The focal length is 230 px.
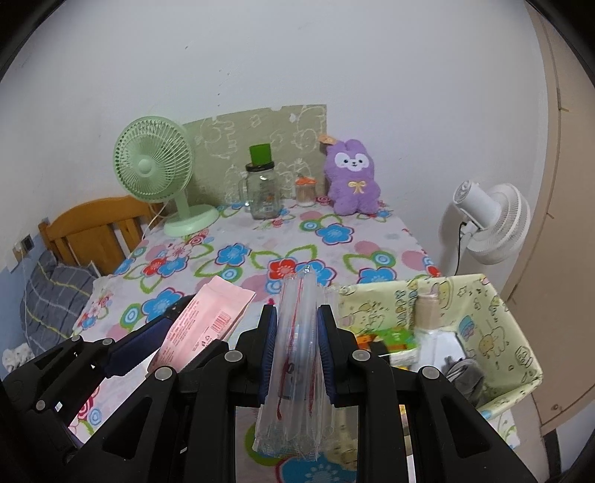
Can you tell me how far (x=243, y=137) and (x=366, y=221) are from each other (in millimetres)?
415

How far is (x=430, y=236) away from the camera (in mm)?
767

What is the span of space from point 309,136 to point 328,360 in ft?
2.076

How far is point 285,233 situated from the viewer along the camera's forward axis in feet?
1.664

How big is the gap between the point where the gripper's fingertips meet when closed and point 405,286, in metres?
0.134

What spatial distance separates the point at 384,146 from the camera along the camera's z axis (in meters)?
0.595

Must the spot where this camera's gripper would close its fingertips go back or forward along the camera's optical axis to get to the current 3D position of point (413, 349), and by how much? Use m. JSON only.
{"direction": "forward", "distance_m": 0.055}

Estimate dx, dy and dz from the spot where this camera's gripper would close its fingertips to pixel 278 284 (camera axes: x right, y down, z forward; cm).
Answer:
(-2.9, 1.2, 24.2)

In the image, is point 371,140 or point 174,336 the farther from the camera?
point 371,140

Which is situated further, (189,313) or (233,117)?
(233,117)

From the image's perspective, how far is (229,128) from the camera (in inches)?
22.34

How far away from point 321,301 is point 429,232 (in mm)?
804

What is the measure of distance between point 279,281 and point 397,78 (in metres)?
0.646

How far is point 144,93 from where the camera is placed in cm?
46.2

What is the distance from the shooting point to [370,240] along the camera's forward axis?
0.460 metres

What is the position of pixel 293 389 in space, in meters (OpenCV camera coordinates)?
(-0.001, 0.062, 0.093)

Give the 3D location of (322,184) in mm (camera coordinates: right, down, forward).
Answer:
(81, -214, 669)

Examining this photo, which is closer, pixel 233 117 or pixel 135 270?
pixel 135 270

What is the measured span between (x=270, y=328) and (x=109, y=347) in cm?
9.3

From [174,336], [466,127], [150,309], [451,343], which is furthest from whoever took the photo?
[466,127]

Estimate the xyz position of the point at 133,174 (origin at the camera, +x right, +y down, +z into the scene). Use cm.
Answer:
(-37.1, -18.4, 40.5)

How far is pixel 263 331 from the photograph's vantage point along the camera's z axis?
0.095 m

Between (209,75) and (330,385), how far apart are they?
72.7 centimetres

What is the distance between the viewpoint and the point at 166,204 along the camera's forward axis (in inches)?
27.17

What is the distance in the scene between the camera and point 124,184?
1.411 ft

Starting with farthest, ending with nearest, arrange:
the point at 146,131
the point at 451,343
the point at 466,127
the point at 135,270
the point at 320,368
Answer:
the point at 466,127 > the point at 135,270 > the point at 146,131 > the point at 451,343 > the point at 320,368

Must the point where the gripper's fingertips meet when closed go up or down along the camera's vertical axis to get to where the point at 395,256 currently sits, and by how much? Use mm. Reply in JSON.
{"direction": "up", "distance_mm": 33}
